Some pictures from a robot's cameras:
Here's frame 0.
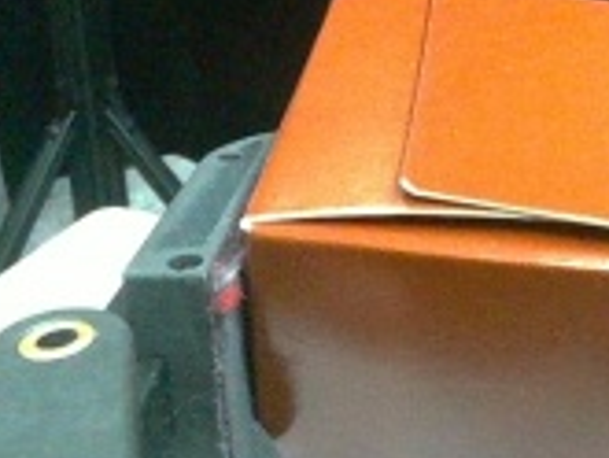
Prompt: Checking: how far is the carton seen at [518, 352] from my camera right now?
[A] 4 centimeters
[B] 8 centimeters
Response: [B]

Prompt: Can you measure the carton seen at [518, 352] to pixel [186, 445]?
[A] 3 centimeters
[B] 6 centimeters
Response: [A]

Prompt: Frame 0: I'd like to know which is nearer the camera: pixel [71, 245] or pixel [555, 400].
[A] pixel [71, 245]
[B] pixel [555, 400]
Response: [B]

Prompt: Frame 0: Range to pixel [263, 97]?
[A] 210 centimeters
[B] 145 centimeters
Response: [B]

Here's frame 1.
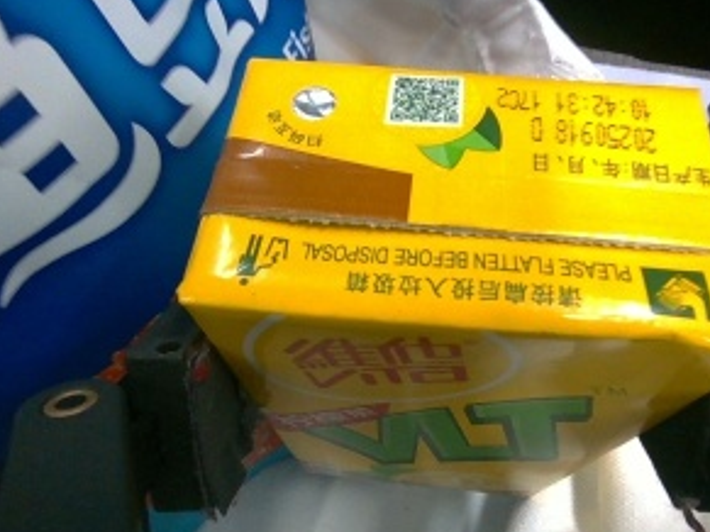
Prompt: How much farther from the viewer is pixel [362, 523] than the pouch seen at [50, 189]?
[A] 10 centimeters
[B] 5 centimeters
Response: [A]

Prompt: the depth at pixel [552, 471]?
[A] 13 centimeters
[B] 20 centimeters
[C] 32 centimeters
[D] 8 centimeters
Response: [A]

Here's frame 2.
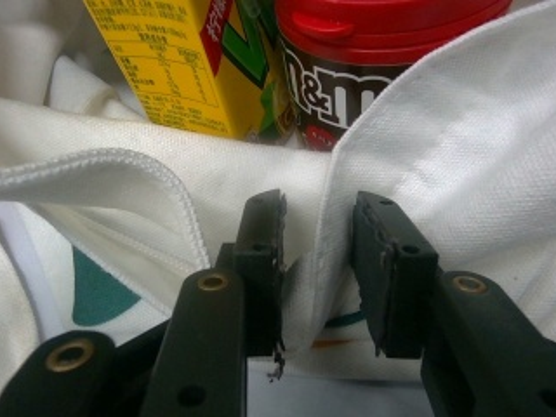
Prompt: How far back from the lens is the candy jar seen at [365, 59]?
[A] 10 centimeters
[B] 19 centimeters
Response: [A]

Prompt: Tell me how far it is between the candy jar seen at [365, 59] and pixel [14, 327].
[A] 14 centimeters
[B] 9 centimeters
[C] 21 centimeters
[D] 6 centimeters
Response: [A]

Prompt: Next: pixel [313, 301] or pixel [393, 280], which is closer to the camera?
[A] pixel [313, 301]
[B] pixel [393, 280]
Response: [B]

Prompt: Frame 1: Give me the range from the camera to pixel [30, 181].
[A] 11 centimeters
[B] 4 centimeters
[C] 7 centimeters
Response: [C]

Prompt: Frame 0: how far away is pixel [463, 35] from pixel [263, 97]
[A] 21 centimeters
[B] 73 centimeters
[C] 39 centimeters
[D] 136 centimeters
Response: [D]

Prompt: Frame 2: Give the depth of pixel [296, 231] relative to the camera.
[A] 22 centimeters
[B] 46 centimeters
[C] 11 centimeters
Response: [C]

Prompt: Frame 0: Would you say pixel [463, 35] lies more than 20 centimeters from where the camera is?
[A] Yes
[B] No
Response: [B]

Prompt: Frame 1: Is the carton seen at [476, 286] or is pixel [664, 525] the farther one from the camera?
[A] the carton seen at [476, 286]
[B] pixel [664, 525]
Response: [B]

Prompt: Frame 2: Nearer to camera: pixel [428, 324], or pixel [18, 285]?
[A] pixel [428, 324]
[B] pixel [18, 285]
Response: [A]

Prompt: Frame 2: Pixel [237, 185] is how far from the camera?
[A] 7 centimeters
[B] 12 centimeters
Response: [B]

